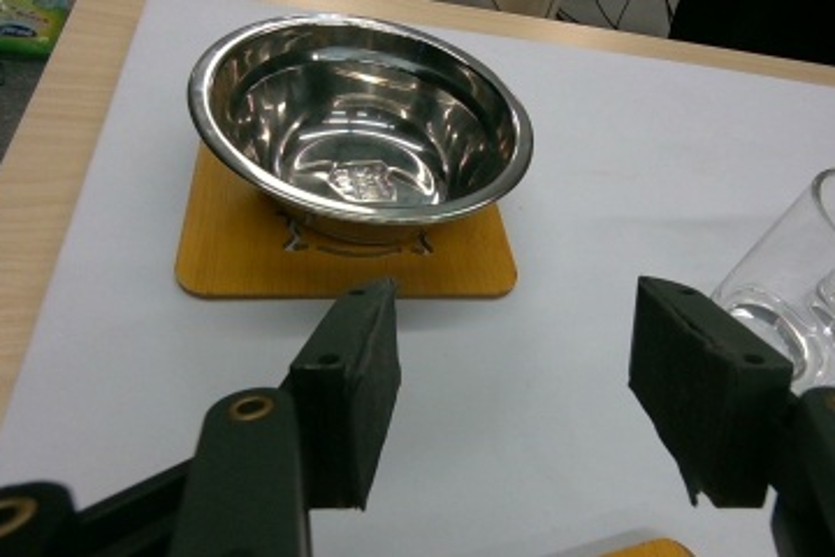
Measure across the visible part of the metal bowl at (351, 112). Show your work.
Actual size ≈ 13.3 cm
Edges: (189, 96), (531, 145)
Size in pixels = √((531 - 189)² + (145 - 96)²) = 345 px
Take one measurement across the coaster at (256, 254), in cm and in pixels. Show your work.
Actual size ≈ 14.1 cm
Edges: (187, 218), (514, 284)
Size in pixels = √((514 - 187)² + (284 - 218)²) = 334 px
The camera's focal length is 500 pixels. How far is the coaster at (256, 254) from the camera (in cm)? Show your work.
Depth = focal length × actual size / size in pixels = 500 × 14.1 / 334 = 21.1 cm
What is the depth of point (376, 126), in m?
0.256
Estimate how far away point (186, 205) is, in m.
0.211
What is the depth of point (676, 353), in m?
0.085
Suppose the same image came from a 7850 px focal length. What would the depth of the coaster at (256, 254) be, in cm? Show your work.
Depth = focal length × actual size / size in pixels = 7850 × 14.1 / 334 = 331.4 cm
